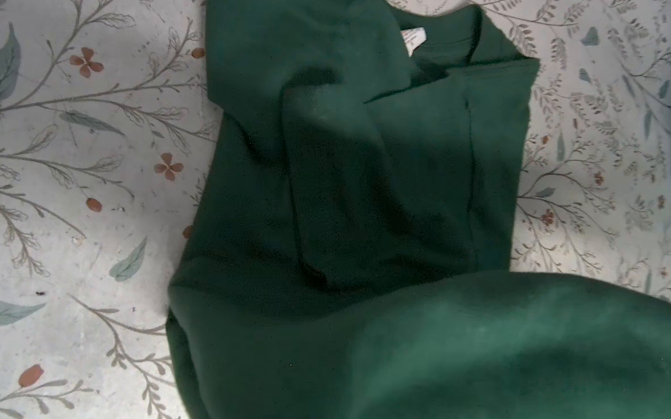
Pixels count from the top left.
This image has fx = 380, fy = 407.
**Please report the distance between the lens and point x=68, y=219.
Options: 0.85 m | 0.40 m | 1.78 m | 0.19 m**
0.19 m

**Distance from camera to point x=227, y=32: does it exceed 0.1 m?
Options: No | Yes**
Yes

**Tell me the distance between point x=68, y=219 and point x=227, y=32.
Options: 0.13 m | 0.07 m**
0.13 m

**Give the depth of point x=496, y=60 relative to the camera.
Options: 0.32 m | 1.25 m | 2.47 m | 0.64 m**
0.32 m

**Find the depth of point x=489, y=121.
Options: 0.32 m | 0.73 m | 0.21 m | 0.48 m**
0.32 m

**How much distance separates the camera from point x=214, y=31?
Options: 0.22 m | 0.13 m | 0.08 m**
0.22 m

